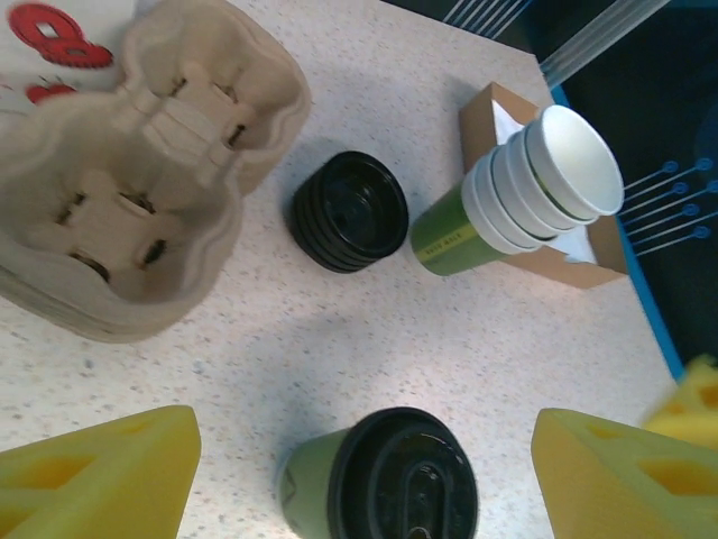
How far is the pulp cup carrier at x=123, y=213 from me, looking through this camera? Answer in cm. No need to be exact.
~24 cm
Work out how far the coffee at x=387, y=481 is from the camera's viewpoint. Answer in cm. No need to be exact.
~20 cm
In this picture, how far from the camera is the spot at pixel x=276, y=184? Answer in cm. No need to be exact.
~38 cm
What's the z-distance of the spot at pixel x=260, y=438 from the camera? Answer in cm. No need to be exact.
~30 cm
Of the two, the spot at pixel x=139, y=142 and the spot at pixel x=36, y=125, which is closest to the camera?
the spot at pixel x=36, y=125
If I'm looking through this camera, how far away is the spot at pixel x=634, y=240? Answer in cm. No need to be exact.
~72 cm
